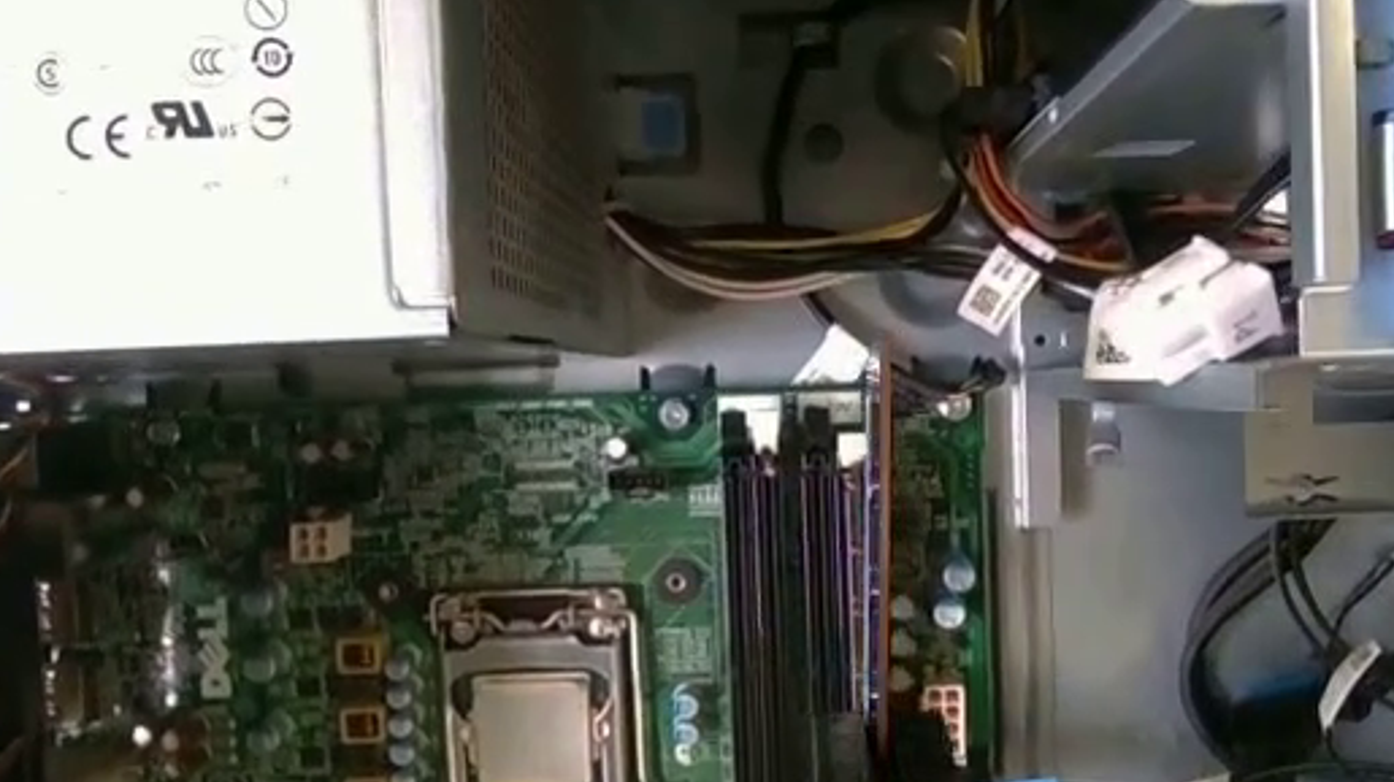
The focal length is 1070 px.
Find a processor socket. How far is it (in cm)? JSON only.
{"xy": [542, 667], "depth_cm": 27.5}
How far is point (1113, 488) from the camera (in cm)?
29.6
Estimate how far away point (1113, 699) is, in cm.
29.9
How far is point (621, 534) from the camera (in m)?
0.278
